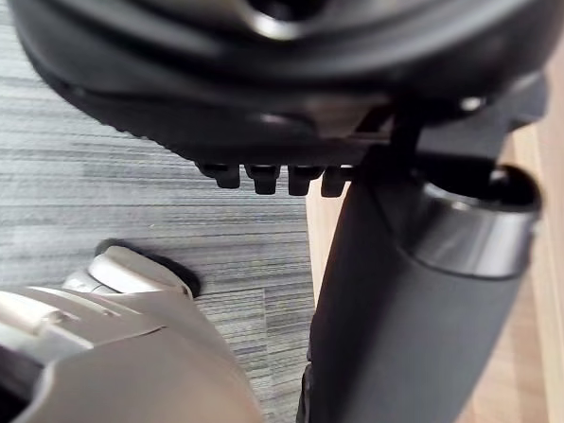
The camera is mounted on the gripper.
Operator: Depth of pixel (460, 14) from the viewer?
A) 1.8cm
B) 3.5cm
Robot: B)
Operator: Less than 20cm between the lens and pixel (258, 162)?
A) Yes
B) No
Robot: A)
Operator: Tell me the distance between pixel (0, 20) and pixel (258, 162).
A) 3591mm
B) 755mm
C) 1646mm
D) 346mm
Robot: B)
